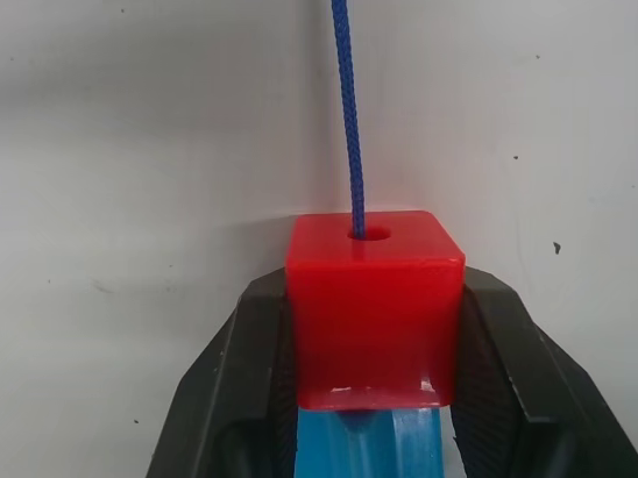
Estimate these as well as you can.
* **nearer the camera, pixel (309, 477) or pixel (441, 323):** pixel (441, 323)
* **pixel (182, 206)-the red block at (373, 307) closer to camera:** red block at (373, 307)
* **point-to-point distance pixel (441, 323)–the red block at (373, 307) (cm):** 1.2
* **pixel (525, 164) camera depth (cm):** 9.4
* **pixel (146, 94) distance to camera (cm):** 9.1
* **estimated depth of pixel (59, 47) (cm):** 9.0
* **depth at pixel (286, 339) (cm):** 7.4
